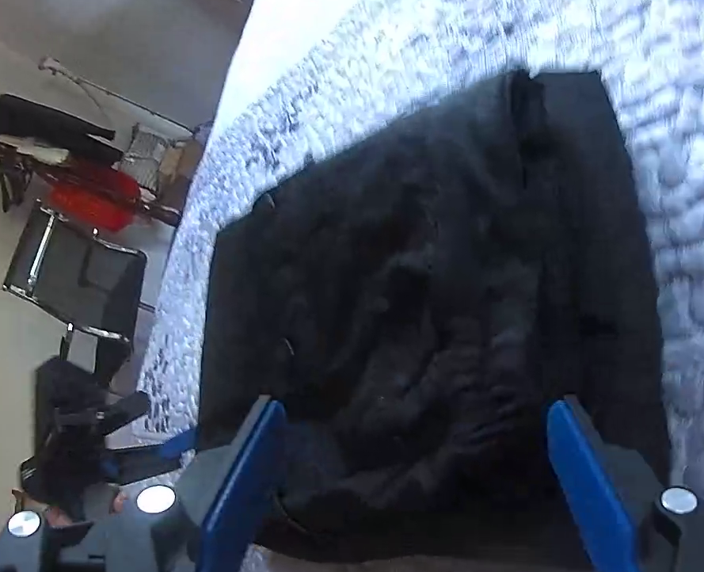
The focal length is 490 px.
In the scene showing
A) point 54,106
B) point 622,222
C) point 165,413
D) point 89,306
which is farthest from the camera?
point 54,106

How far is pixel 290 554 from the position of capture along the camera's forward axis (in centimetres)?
25.2

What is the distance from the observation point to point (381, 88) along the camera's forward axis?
461 mm

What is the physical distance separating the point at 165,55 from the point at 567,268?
2.781m

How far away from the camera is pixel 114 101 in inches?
96.58

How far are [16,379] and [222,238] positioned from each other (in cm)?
225.2

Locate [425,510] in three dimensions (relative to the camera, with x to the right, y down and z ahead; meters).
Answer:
(0.025, 0.082, 0.162)

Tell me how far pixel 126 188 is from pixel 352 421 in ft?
7.700

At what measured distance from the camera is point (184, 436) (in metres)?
0.416

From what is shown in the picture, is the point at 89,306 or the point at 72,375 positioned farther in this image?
the point at 89,306

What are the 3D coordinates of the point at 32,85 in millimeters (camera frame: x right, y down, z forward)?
(-1841, -1095, 2114)

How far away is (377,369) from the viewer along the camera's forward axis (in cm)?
19.7

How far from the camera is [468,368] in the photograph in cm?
15.2

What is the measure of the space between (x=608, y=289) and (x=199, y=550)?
0.504ft

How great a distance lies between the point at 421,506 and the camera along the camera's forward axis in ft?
0.528

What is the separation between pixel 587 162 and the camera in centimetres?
17.5

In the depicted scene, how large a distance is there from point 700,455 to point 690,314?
61mm

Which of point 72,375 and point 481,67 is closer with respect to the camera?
point 481,67

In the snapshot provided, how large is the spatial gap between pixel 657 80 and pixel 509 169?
0.417ft

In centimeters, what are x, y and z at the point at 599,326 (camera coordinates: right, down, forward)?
(8.7, 1.5, 15.5)

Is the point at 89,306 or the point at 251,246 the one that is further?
the point at 89,306

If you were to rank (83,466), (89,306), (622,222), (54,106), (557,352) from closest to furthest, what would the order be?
(557,352) → (622,222) → (83,466) → (89,306) → (54,106)

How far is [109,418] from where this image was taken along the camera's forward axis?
313mm
